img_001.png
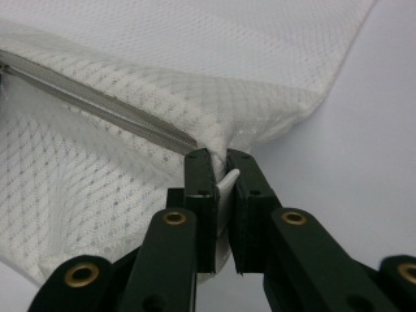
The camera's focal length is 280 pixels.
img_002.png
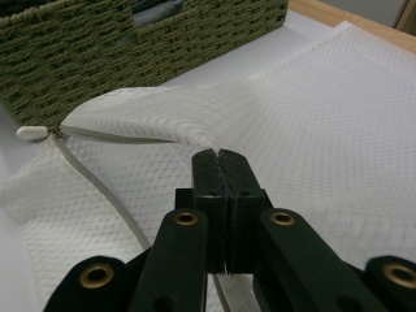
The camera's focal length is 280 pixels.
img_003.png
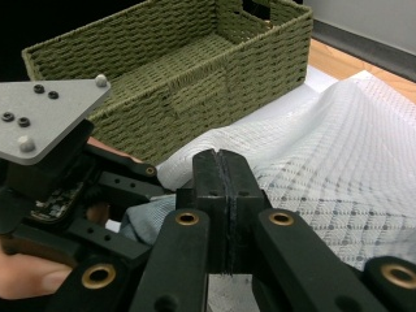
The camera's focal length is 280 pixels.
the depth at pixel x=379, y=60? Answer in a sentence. I'd estimate 139.7 cm.
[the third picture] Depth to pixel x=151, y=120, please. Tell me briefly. Looks like 35.3 cm.
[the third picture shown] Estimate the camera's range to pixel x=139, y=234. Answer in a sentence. I'd say 16.4 cm.
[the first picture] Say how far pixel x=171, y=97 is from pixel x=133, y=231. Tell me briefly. Estimated: 6.2 cm.
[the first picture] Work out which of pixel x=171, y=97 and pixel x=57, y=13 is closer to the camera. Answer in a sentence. I'd say pixel x=171, y=97.
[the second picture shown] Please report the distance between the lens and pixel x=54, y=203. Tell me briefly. Somewhere near 23.0 cm.
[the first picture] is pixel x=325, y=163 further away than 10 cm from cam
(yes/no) Yes
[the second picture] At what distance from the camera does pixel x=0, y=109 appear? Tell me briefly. About 32.4 cm from the camera.
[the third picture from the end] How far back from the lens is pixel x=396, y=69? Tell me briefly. Depth: 26.3 cm.
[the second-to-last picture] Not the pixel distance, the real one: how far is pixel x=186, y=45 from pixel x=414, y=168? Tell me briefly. About 25.9 cm.
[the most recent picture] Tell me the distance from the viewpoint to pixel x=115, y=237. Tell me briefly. Close to 15.0 cm.
